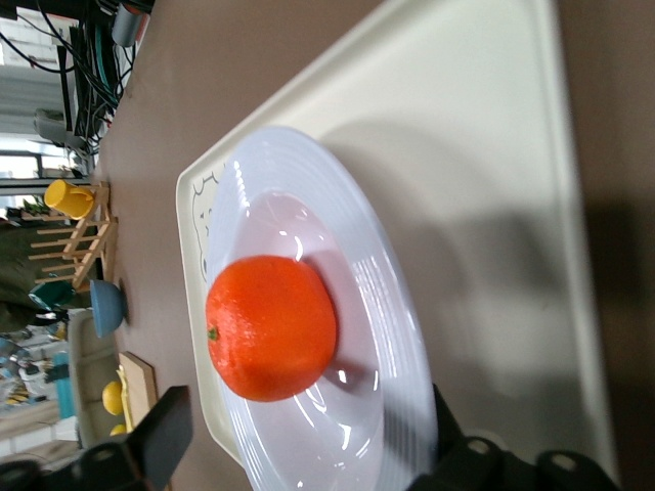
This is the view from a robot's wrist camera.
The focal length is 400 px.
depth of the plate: 18.7cm
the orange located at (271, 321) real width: 5.9cm
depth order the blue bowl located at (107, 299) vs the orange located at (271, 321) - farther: the blue bowl
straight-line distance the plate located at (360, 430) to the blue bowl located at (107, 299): 85.5cm
